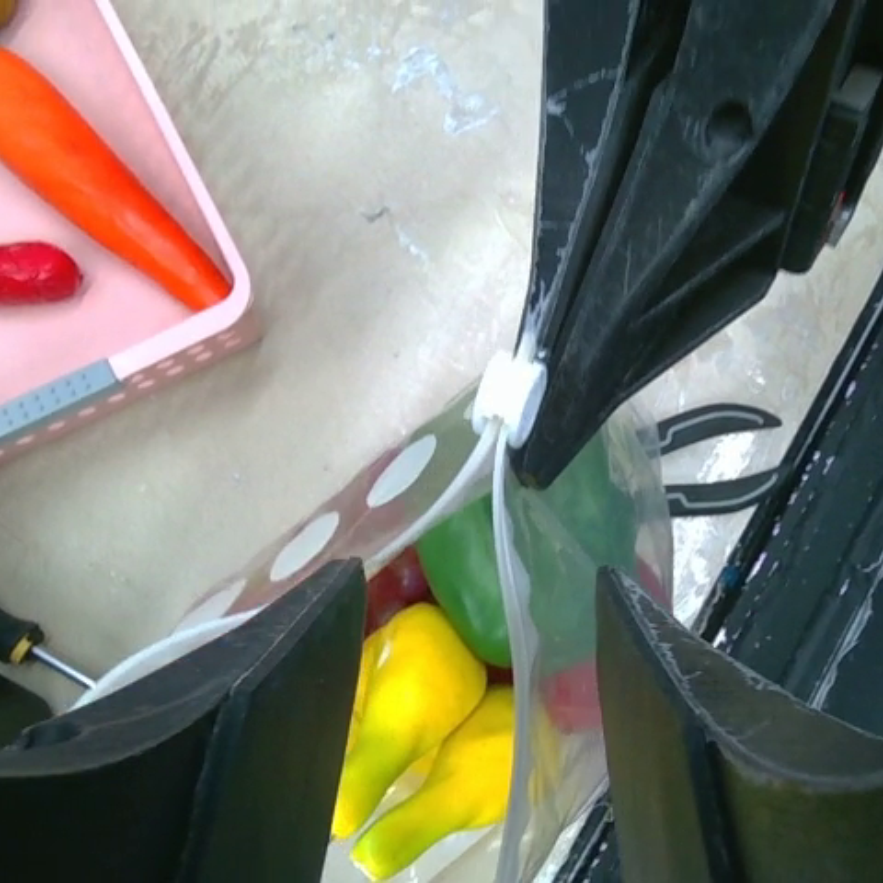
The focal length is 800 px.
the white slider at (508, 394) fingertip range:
4 centimetres
